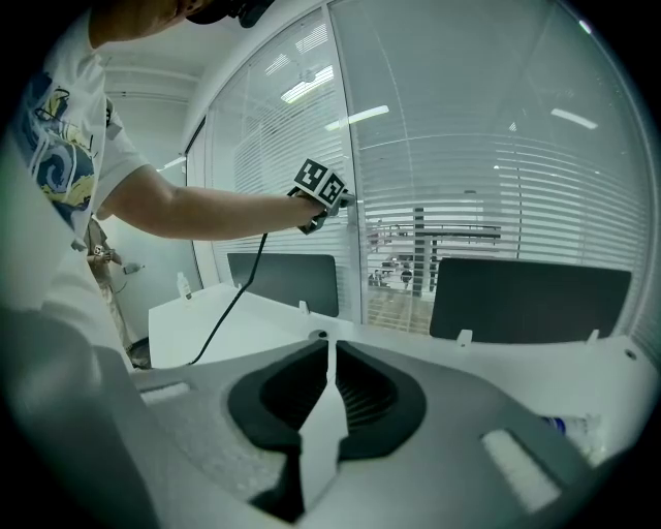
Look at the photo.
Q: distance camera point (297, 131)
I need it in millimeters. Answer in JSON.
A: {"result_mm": 505}
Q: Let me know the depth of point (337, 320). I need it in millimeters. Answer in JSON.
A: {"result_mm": 569}
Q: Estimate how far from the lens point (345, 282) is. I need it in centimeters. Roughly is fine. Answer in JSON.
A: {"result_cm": 54}
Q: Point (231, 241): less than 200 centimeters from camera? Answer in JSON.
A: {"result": true}
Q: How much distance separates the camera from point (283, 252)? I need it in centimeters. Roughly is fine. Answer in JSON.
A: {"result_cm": 66}
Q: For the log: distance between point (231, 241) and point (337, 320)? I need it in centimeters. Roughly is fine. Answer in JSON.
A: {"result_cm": 82}
